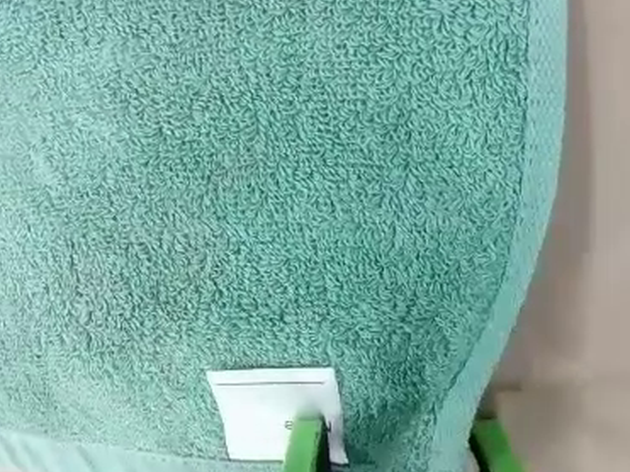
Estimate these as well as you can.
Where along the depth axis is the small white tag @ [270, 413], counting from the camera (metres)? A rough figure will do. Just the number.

0.15

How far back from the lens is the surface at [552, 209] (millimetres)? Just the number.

125

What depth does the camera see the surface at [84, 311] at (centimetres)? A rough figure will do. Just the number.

16

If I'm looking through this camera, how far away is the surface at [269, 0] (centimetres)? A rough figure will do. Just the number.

13

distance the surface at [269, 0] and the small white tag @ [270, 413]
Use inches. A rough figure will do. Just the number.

4

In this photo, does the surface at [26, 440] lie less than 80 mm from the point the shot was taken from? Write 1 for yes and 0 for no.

0

